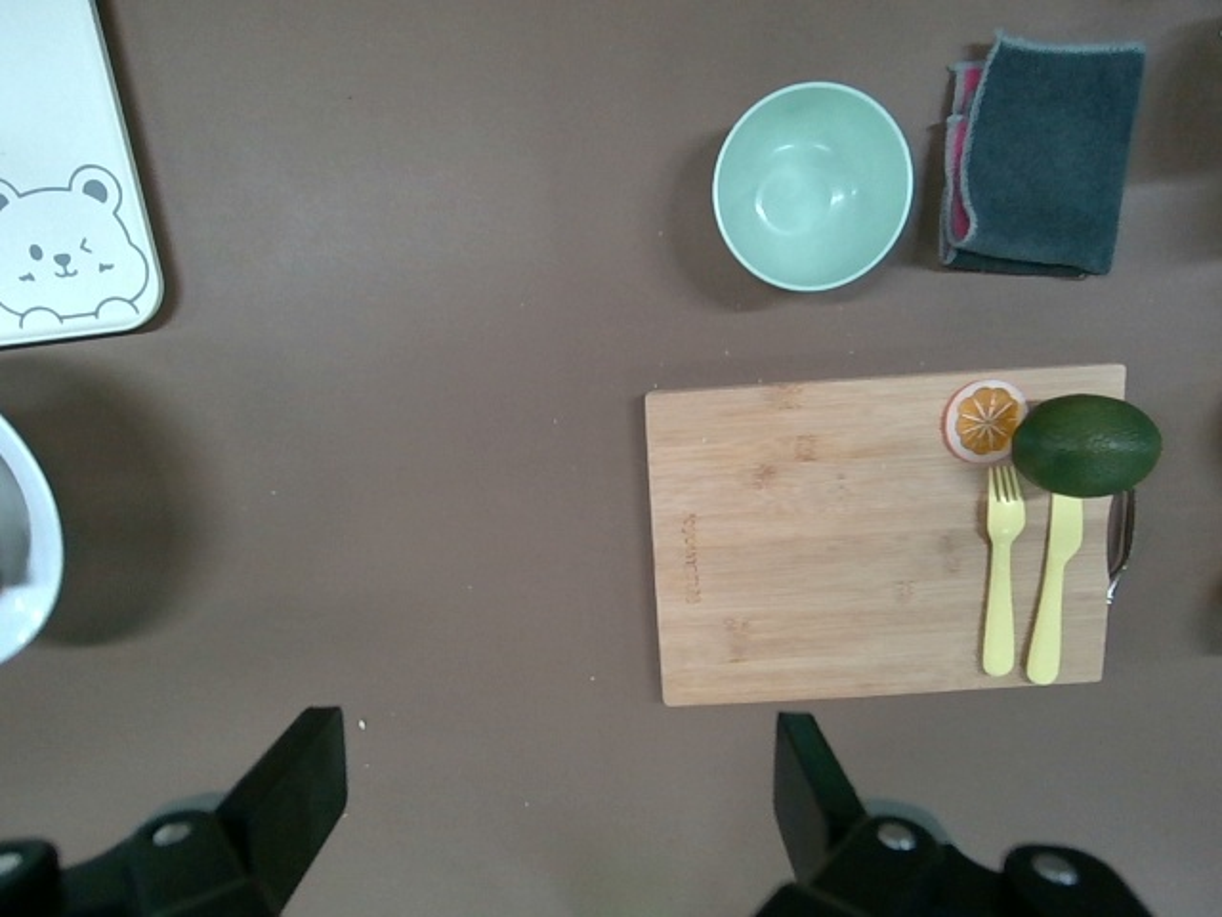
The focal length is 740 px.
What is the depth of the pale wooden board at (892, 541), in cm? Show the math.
Real size ≈ 23.6 cm
Opposite edges: (883, 378), (902, 693)
Size in the image = √((902 − 883)² + (693 − 378)²) = 316 px
Depth = focal length × real size ÷ size in the image = 740 × 23.6 ÷ 316 = 55.3 cm
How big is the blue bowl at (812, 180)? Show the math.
Real size ≈ 12.0 cm
Opposite edges: (812, 83), (812, 291)
Size in the image = 291 − 83 = 208 px
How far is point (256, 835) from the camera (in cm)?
11.4
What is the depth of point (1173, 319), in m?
0.500
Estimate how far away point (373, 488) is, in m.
0.540
